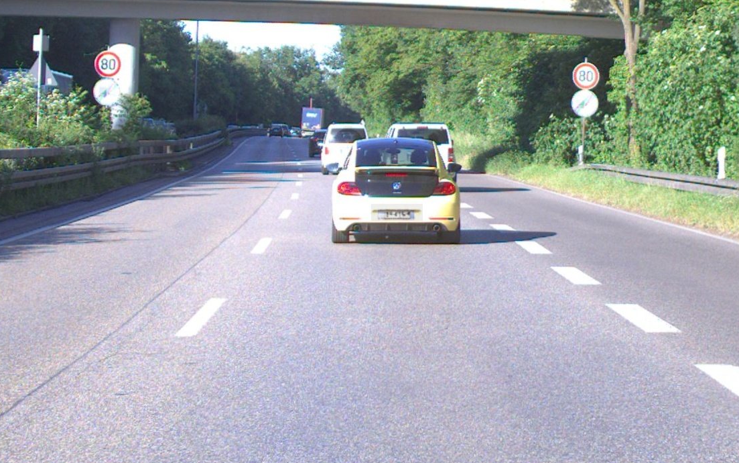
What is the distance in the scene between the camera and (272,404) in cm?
1338

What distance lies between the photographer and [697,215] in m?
40.6

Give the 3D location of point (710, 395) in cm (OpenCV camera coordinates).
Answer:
(208, 99, 1400)

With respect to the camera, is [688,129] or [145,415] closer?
[145,415]

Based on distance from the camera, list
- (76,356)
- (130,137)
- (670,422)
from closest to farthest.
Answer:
(670,422), (76,356), (130,137)

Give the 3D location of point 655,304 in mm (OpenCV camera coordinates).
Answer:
(2679, 677, 21457)

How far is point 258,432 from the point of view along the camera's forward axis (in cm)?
1213

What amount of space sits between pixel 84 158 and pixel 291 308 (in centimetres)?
2998

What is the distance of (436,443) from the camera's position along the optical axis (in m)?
11.7

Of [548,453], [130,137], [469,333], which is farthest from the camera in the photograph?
[130,137]

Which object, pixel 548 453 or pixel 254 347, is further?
pixel 254 347

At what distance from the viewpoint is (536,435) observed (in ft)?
39.3

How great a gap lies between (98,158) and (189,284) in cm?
2807

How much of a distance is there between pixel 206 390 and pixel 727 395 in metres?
3.20

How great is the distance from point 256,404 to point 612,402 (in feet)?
6.95

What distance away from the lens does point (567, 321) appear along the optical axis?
64.1 ft

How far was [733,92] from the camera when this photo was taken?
54905mm

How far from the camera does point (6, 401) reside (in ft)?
44.1

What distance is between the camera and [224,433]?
39.8 feet

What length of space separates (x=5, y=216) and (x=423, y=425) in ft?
82.4

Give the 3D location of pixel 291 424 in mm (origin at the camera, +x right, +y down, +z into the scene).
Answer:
(-422, 1041, 12570)

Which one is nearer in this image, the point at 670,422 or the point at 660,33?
the point at 670,422

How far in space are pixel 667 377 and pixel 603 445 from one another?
11.2ft
